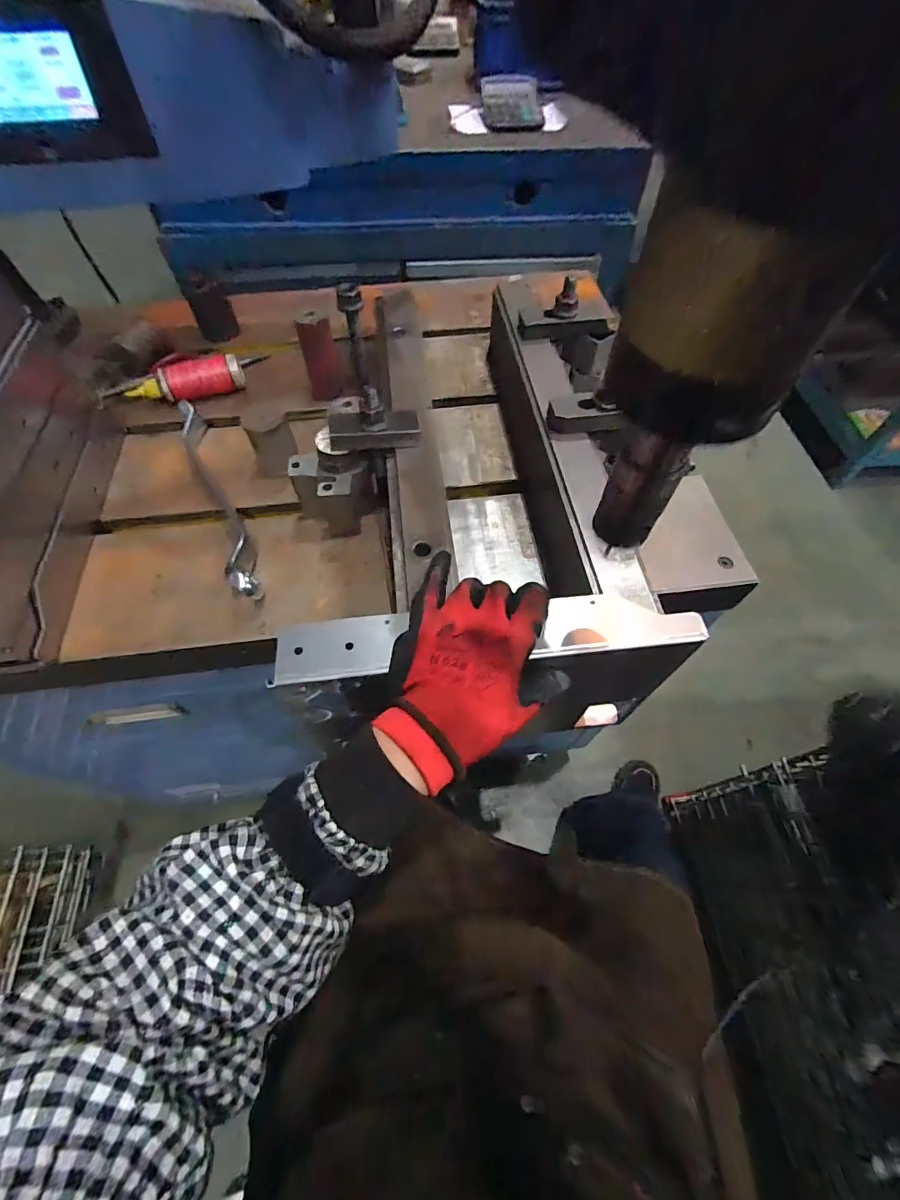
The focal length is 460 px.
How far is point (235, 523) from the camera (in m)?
0.47
